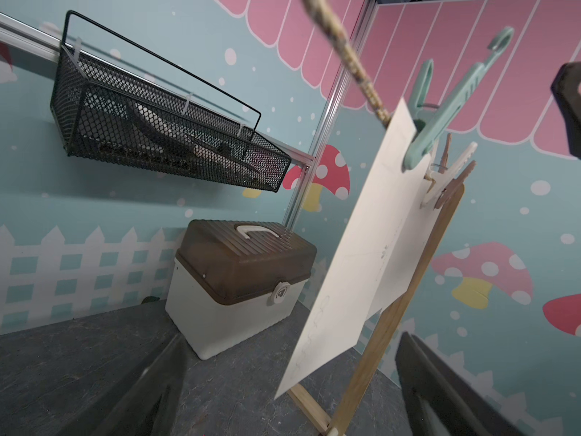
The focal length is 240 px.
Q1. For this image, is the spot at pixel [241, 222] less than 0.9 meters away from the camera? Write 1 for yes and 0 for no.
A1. 1

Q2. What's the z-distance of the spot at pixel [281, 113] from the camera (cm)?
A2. 70.1 centimeters

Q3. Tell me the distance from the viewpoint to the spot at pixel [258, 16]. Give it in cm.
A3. 54.2 centimeters

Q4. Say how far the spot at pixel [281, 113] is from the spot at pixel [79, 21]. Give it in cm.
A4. 45.5 centimeters

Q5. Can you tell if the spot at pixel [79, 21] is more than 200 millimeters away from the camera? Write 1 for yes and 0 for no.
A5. 1

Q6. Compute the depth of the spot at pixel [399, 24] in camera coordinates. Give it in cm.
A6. 71.0 centimeters

